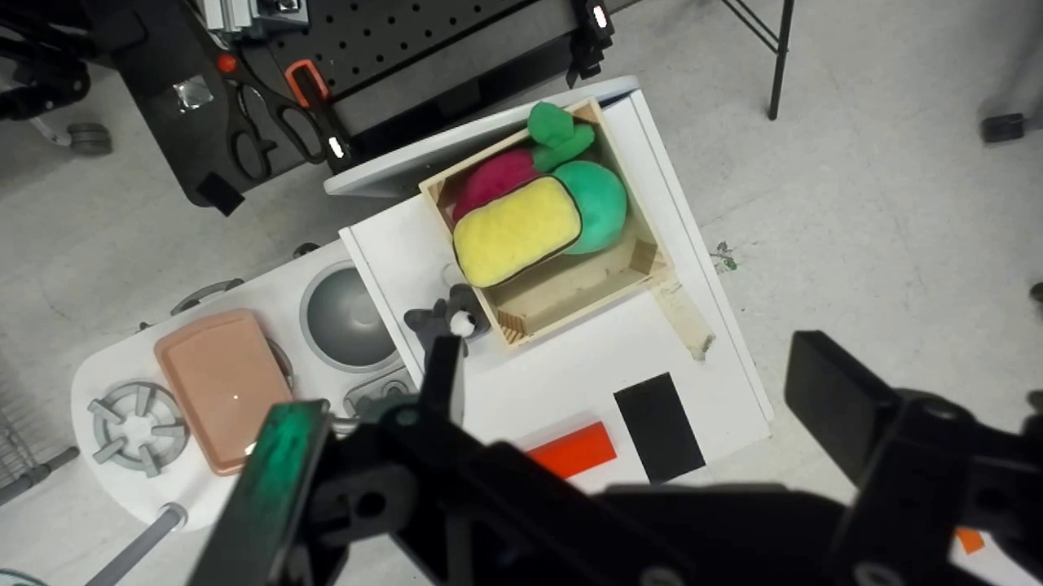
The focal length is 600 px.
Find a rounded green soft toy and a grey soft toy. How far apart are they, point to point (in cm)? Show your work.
Rounded green soft toy: at (591, 181), depth ≈ 39.6 cm
Grey soft toy: at (454, 318), depth ≈ 43.3 cm
Offset across the image ≈ 13.3 cm
Depth offset = 43.3 - 39.6 = 3.7 cm
Distance = sqrt(offset across the image^2 + depth offset^2) = sqrt(13.3^2 + 3.7^2) = 13.8 cm
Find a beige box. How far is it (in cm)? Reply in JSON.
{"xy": [570, 286], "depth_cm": 46.5}
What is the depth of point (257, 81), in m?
0.550
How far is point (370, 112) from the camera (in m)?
0.565
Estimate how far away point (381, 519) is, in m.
0.116
